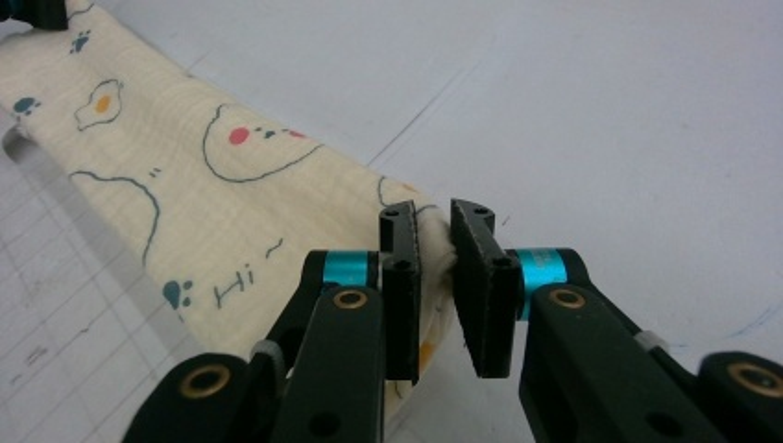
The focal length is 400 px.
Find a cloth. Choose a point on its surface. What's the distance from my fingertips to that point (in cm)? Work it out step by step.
Where the fingertips would meet: pixel (422, 244), depth ≈ 11.2 cm
Cloth: pixel (224, 194), depth ≈ 14.4 cm
Forward = object depth - fingertip depth = 14.4 - 11.2 = 3.2 cm
Right of the fingertips ≈ -6.9 cm
Down from the fingertips ≈ -1.6 cm
Total distance = √(forward² + right² + down²) = √(3.2² + (-6.9)² + (-1.6)²) = 7.8 cm
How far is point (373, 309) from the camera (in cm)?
6.6
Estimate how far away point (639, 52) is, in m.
0.17
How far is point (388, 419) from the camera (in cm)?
11.6
